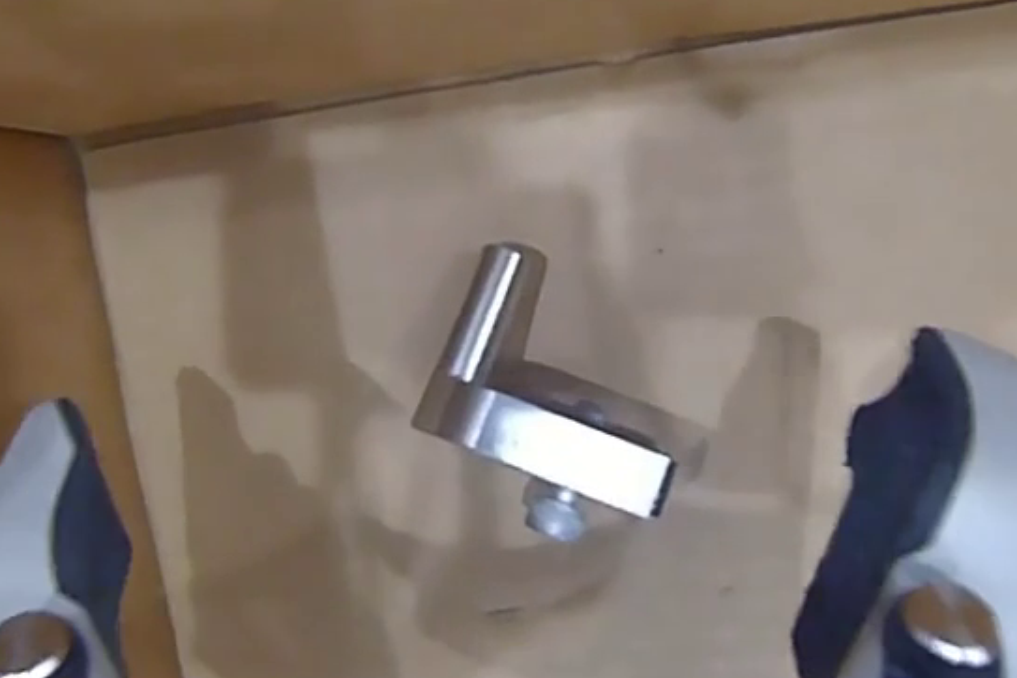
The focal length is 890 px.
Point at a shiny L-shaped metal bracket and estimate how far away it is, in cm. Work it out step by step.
Location: (545, 427)
Edges: (455, 320), (667, 496)
Size in the image = √((667 − 455)² + (496 − 320)²) = 276 px
Actual size ≈ 4.5 cm
Depth = focal length × actual size ÷ size in the image = 890 × 4.5 ÷ 276 = 14.5 cm
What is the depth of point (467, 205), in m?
0.155
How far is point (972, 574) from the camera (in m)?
0.076
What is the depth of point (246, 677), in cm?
17.9
